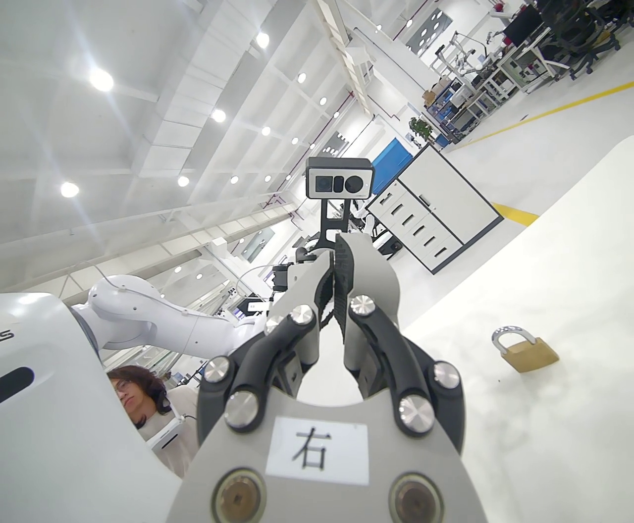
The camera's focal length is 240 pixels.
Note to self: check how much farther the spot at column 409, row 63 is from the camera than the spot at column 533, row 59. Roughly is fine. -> 4 feet
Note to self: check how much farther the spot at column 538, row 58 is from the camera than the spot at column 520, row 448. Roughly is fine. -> 11 feet
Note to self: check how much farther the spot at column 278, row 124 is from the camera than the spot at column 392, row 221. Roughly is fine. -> 9 feet
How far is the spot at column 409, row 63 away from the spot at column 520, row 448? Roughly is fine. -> 21 feet
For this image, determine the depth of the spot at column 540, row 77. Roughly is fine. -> 12 feet
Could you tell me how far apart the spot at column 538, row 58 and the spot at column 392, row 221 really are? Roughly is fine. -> 14 feet
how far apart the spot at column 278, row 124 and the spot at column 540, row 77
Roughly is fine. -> 16 feet
